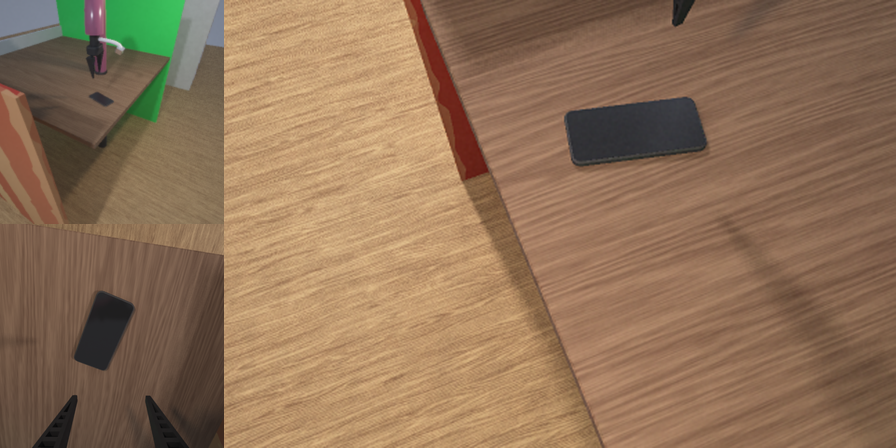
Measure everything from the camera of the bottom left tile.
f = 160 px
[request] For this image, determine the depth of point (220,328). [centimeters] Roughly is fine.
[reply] 29 centimeters
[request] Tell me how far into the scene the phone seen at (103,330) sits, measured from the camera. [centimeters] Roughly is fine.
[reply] 29 centimeters
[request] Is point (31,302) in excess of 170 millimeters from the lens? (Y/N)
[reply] Y
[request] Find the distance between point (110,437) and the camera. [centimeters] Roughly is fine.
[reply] 39 centimeters
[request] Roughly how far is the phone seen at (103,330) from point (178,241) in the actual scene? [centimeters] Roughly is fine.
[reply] 90 centimeters
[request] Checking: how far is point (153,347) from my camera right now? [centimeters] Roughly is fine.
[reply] 31 centimeters
